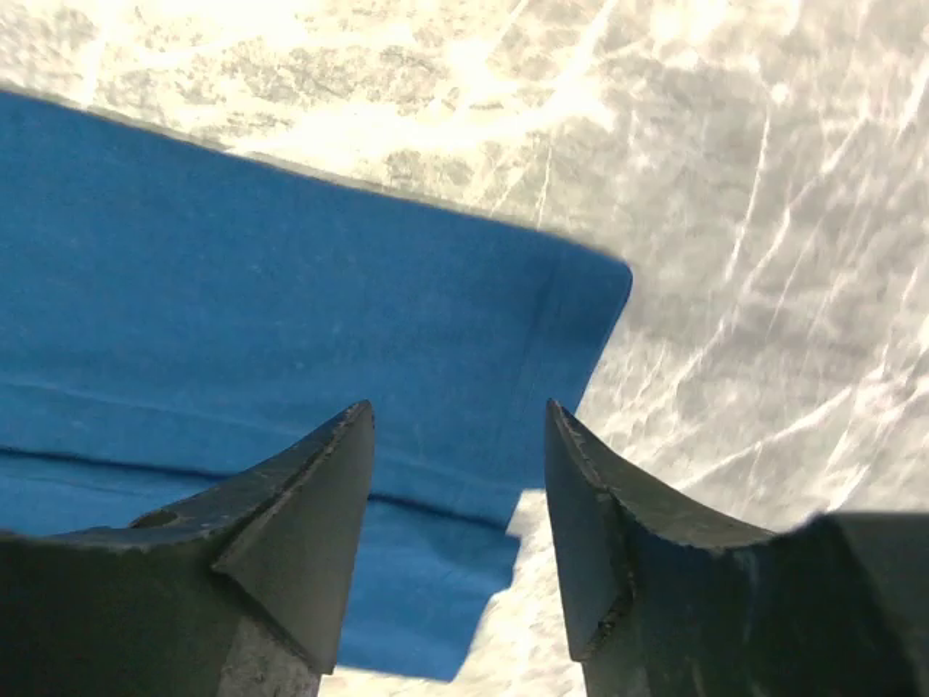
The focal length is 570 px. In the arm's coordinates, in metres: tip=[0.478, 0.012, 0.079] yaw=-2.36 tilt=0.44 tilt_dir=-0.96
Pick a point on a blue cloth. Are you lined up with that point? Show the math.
Blue cloth: pixel (205, 301)
Going straight down, the gripper lands at: (448, 319)
Error right in the picture ≈ -0.086 m
Error up in the picture ≈ 0.010 m
Picture right, in the arm's axes = (cos(yaw), sin(yaw)) = (cos(-2.36), sin(-2.36)) = (-0.710, -0.704)
Picture up, in the arm's axes = (-sin(yaw), cos(yaw)) = (0.704, -0.710)
Move = error right × picture right + error up × picture up = -0.086 × (-0.710, -0.704) + 0.010 × (0.704, -0.710) = (0.068, 0.053) m
Goal = tip + move = (0.478, 0.012) + (0.068, 0.053) = (0.546, 0.065) m
Length of the move = √(0.068² + 0.053²) = 0.086 m
Lined up (within 0.02 m)? 0.086 ≥ 0.02, so no
